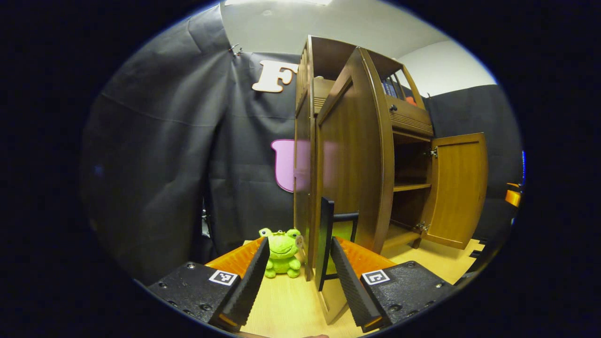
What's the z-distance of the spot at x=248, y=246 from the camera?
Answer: 112 millimeters
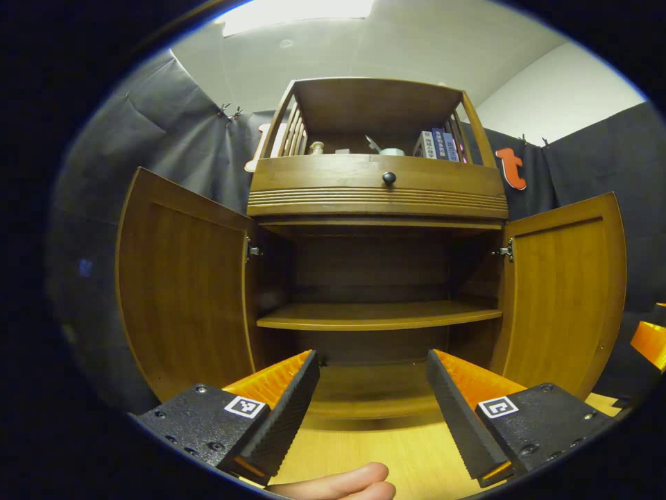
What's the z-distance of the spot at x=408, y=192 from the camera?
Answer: 386 millimeters
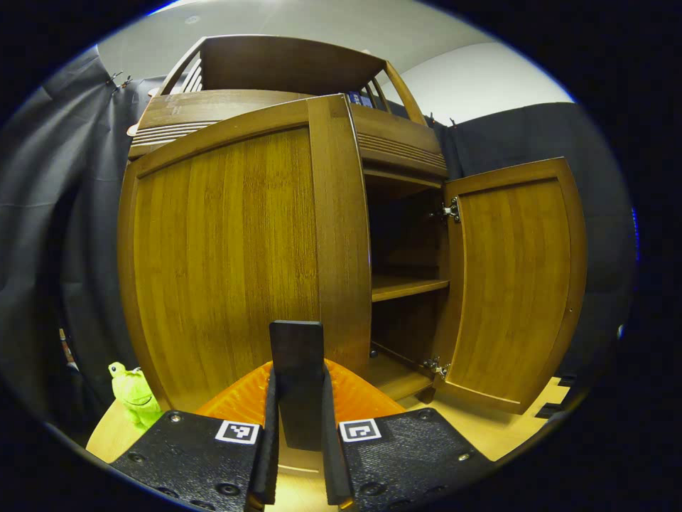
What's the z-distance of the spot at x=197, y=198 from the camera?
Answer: 154 millimeters
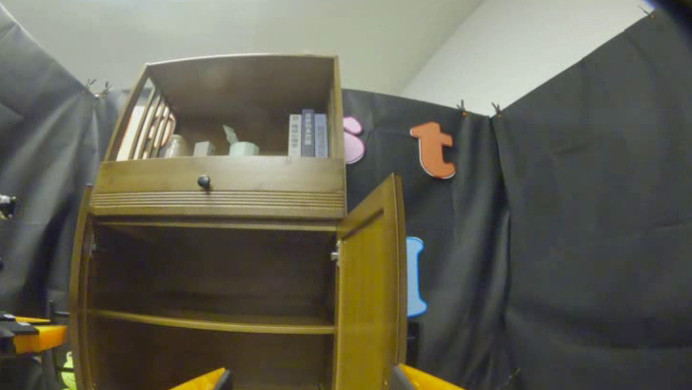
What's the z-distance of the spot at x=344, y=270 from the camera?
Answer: 546 millimeters
